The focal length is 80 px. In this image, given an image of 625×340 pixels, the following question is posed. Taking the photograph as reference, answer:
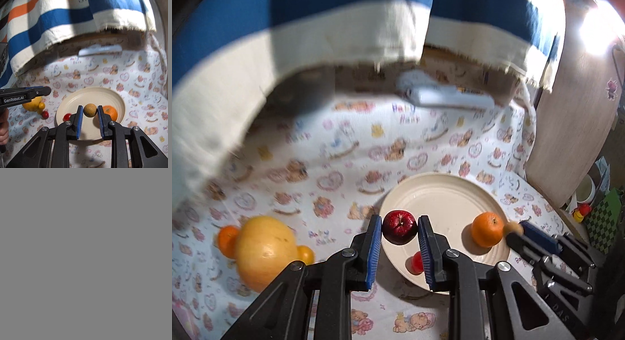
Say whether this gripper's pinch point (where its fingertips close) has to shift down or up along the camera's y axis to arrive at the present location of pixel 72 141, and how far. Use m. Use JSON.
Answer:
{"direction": "down", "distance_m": 0.096}

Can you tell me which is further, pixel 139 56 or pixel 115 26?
pixel 139 56

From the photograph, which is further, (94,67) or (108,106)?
(94,67)

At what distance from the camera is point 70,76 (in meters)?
0.286

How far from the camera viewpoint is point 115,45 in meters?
0.209

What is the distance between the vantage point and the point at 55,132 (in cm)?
6.4

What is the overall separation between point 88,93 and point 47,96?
0.195 metres

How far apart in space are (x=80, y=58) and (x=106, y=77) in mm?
113

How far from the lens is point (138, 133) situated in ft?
0.158

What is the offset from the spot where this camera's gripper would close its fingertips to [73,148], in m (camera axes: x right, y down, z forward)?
(-0.038, 0.105, 0.009)

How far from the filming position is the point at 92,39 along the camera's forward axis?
0.335 metres

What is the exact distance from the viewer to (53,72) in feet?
0.932

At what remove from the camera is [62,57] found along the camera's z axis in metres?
0.317

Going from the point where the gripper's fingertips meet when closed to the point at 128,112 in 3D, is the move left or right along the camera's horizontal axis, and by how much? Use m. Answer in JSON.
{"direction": "right", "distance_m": 0.111}

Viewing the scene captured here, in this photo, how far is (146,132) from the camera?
122 millimetres

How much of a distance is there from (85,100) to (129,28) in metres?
0.255

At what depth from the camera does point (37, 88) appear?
0.465 feet

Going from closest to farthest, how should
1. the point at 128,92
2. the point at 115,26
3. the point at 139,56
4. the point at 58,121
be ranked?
the point at 115,26 → the point at 58,121 → the point at 139,56 → the point at 128,92

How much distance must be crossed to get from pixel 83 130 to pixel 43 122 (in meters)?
0.148

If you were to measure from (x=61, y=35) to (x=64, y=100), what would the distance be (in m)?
0.206

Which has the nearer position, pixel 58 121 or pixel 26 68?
pixel 58 121

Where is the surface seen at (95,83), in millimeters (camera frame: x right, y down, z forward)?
(41, -3, 291)

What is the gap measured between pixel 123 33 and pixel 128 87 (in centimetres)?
27.4

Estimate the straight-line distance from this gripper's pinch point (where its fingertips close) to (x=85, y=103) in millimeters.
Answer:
131

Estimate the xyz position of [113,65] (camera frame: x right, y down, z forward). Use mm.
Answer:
(96, -63, 248)

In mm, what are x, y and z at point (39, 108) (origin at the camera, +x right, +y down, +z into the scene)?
(-175, 92, 265)

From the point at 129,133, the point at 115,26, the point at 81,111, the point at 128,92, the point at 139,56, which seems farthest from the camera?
the point at 128,92
